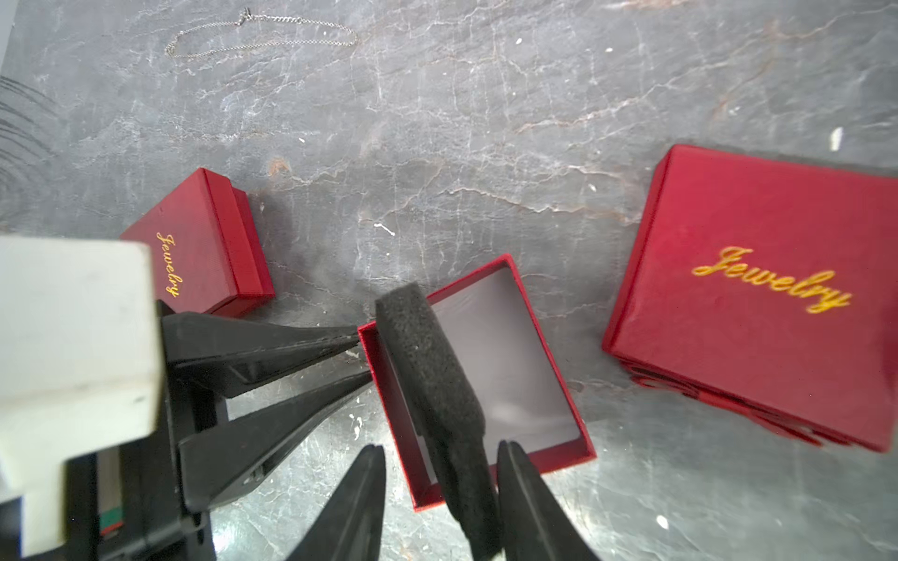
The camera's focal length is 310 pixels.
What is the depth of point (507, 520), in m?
0.085
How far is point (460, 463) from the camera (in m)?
0.087
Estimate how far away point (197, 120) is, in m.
0.255
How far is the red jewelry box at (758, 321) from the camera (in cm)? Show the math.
Physical size ~ 8.8 cm
Opposite edges: (743, 414), (784, 162)
Size in pixels = sqrt((784 - 743)**2 + (414 - 162)**2) = 255 px
Depth = focal length * physical size / size in pixels = 310 * 8.8 / 255 = 10.7 cm
